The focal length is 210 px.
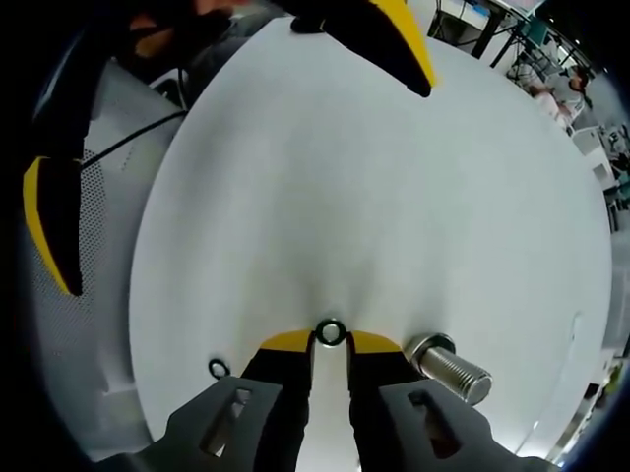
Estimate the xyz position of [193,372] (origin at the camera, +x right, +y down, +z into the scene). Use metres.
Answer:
(-0.101, 0.103, 0.116)

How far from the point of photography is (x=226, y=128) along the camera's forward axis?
0.151 metres

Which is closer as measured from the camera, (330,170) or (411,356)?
(411,356)

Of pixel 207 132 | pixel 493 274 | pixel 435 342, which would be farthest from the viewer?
pixel 207 132

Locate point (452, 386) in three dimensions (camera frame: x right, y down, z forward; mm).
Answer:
(61, 69, 66)

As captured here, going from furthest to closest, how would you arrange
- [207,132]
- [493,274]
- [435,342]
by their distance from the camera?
[207,132] > [493,274] > [435,342]

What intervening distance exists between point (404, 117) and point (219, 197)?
16.8 cm

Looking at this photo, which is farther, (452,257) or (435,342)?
(452,257)

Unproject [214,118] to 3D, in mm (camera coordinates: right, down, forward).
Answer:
(-103, -117, 154)

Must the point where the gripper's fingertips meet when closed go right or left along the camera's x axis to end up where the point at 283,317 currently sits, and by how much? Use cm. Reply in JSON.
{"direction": "left", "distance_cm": 2.9}

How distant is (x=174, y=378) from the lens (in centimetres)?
11.4

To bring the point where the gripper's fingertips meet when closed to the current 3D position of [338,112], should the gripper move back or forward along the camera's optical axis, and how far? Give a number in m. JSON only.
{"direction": "forward", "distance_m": 0.026}

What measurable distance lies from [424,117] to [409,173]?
72 mm

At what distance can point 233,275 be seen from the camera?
0.129m

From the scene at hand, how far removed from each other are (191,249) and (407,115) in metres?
0.210

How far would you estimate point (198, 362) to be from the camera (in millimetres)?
118

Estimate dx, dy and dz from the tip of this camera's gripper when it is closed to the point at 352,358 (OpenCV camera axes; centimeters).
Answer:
(0.9, -1.1, -4.6)

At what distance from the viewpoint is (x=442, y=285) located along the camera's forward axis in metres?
0.127

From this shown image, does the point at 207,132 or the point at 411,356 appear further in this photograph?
the point at 207,132

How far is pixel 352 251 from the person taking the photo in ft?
0.432

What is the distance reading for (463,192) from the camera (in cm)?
13.9

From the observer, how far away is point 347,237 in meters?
0.133

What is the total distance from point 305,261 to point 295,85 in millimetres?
166

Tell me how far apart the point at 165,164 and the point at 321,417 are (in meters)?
0.251

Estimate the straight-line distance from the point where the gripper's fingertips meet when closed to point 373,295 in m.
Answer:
0.039

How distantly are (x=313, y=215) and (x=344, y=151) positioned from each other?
55 mm

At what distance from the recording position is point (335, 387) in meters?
0.115
